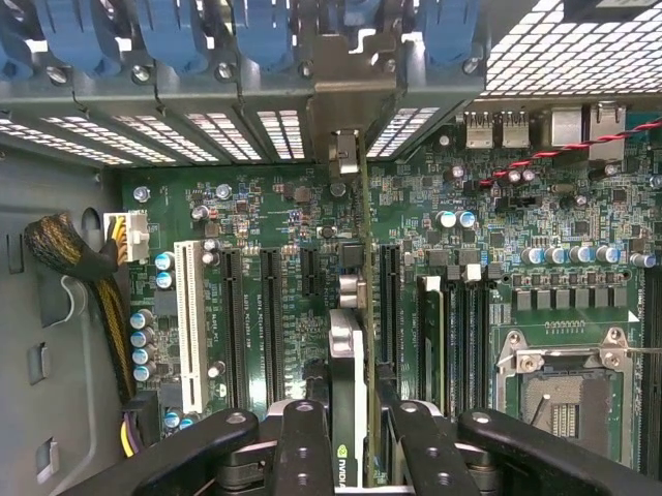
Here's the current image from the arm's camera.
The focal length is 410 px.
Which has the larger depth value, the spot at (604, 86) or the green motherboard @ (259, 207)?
the green motherboard @ (259, 207)

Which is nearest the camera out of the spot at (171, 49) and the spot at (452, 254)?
the spot at (171, 49)

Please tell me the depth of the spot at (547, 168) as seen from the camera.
about 0.21 m

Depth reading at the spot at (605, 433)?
about 0.22 m

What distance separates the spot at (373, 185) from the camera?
about 0.21 m

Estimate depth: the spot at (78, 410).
about 0.18 m

